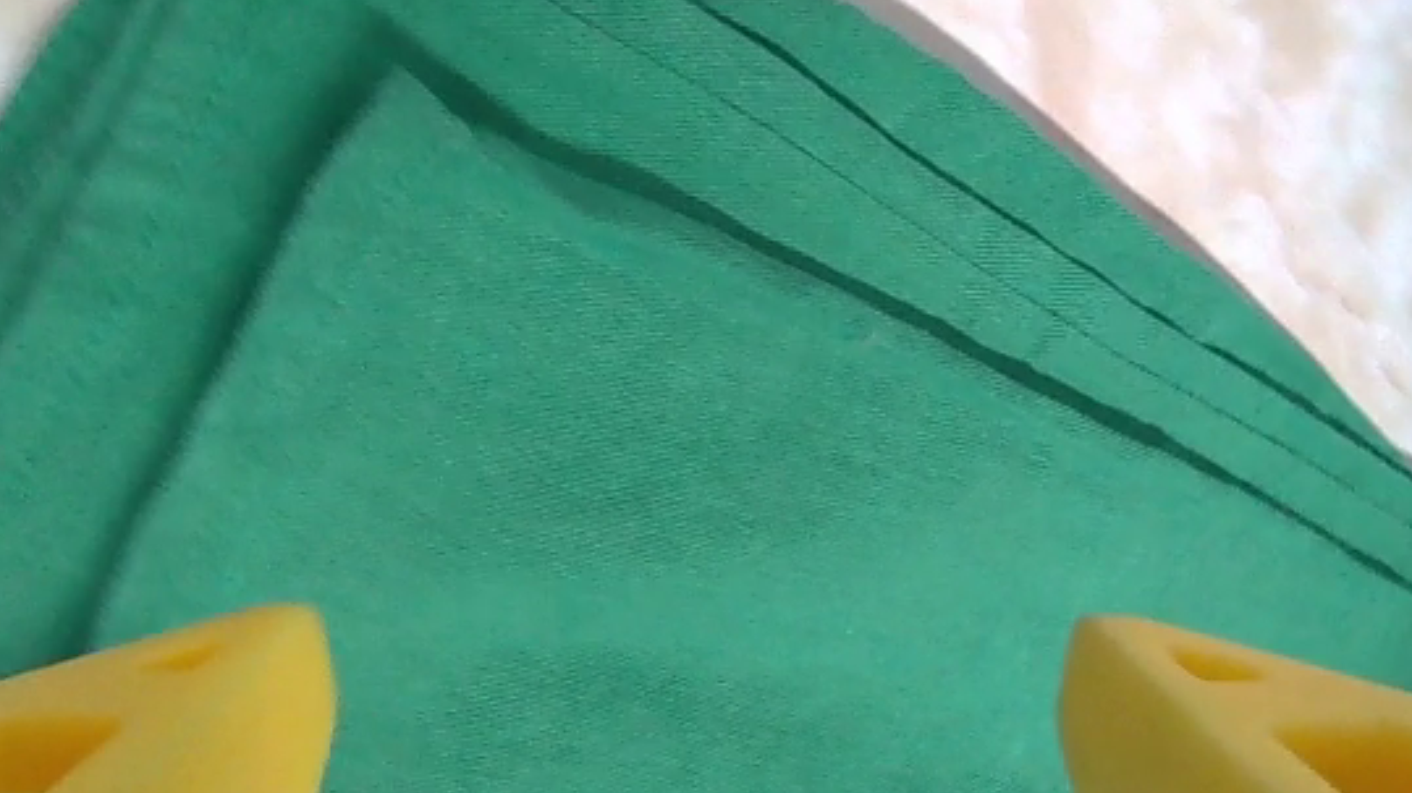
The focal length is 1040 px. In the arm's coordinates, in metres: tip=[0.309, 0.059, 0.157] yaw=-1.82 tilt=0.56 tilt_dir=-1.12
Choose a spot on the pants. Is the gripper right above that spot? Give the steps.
Pants: pixel (734, 435)
Going straight down, the gripper lands at: (412, 386)
Error right in the picture ≈ 0.078 m
Error up in the picture ≈ -0.018 m
Picture right, in the arm's axes = (cos(yaw), sin(yaw)) = (cos(-1.82), sin(-1.82)) = (-0.247, -0.969)
Picture up, in the arm's axes = (-sin(yaw), cos(yaw)) = (0.969, -0.247)
Move = error right · picture right + error up · picture up = 0.078 · (-0.247, -0.969) + (-0.018) · (0.969, -0.247) = (-0.037, -0.071) m
Target = tip + move = (0.309, 0.059) + (-0.037, -0.071) = (0.272, -0.012) m
Length of the move = √((-0.037)² + (-0.071)²) = 0.080 m
Lined up (within 0.02 m)? 0.080 ≥ 0.02, so no
